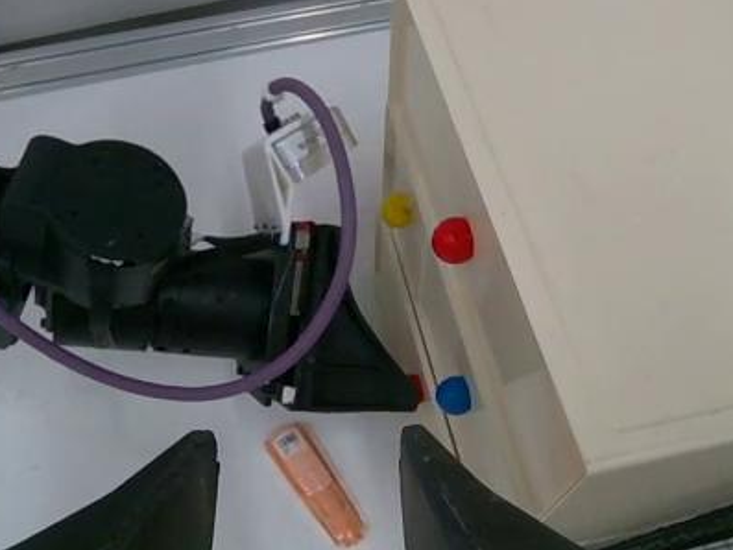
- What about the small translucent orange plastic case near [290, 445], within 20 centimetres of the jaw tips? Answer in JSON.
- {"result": false}
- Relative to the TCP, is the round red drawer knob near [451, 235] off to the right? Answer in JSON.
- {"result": true}
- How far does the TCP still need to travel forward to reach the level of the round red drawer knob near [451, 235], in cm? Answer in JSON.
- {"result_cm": 14.0}
